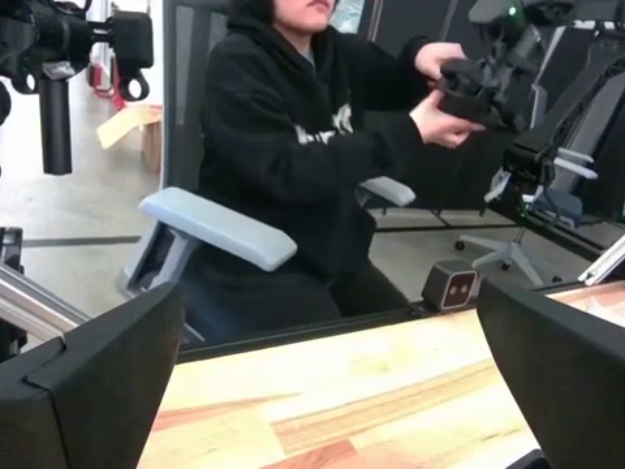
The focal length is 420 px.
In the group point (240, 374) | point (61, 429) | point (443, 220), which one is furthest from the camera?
point (443, 220)

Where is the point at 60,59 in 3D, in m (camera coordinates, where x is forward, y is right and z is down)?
(0.448, -0.273, -0.190)

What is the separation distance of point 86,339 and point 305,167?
1.786 ft

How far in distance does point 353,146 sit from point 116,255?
5.694 feet

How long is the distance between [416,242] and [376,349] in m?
2.636

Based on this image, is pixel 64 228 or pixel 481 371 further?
pixel 64 228

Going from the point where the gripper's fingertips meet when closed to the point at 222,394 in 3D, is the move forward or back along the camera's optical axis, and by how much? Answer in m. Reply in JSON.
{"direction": "forward", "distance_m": 0.226}

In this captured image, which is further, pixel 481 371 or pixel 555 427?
pixel 481 371

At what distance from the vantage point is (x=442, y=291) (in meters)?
0.453

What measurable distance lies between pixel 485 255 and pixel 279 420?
2.935 m

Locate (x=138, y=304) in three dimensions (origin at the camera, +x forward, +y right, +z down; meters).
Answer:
(0.087, -0.036, 0.015)

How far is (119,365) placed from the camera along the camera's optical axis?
7.3 cm

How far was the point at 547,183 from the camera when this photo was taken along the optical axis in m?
0.836

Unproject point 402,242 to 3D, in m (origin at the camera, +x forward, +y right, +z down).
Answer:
(2.924, 0.620, 0.058)

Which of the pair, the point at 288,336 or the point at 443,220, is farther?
the point at 443,220

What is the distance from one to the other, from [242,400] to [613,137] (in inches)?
168.55

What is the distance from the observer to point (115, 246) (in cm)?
206.8

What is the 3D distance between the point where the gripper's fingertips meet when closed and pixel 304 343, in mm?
311

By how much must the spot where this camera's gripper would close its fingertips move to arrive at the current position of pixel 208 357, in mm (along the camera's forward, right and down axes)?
(252, -97, 87)

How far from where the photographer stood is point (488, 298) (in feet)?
0.342

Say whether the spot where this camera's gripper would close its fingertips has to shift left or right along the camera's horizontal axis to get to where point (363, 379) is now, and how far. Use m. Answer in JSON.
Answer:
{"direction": "right", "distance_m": 0.038}

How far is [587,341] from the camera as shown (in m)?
0.073

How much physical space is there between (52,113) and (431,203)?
3293mm

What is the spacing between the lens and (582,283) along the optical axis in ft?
2.118

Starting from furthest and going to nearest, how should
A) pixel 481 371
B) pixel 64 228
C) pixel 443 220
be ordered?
1. pixel 443 220
2. pixel 64 228
3. pixel 481 371

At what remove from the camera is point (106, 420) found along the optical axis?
0.070m

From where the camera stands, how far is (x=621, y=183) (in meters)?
3.614
